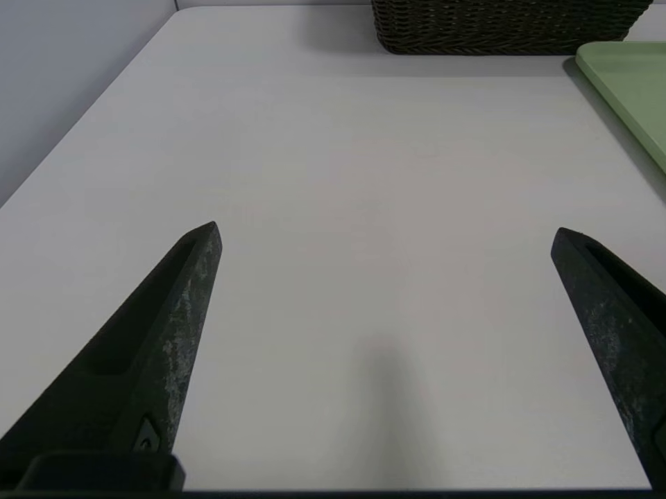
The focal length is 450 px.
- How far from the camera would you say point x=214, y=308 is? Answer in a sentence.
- The depth of point x=214, y=308 is 22 centimetres.
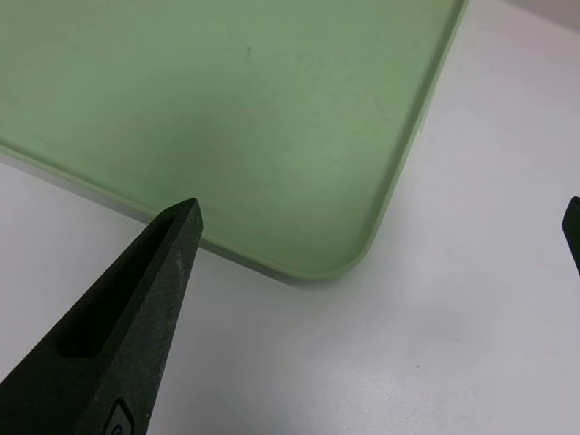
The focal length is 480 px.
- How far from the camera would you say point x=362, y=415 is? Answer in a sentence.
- The depth of point x=362, y=415 is 24 centimetres.
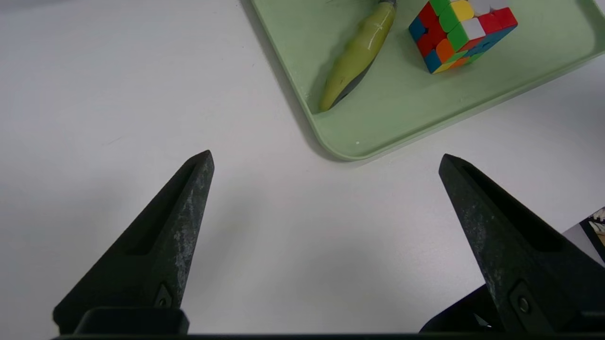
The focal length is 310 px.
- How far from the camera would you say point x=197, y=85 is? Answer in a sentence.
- The depth of point x=197, y=85 is 26 centimetres.
